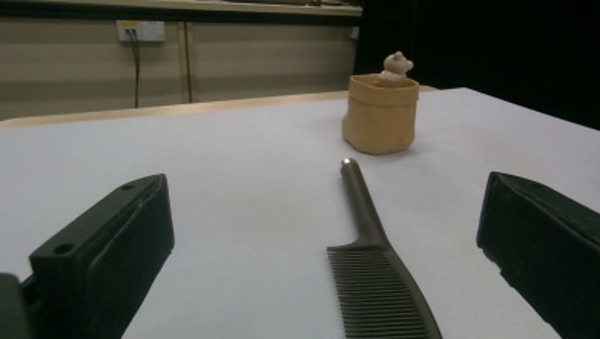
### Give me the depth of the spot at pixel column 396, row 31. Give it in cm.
139.8 cm

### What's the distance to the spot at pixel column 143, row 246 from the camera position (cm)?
7.7 cm

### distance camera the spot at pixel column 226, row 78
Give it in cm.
154.4 cm

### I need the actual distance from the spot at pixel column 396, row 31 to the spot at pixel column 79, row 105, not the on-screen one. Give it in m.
1.315 m

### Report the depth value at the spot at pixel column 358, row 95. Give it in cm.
35.8 cm

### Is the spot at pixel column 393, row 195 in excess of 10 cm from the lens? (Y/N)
Y

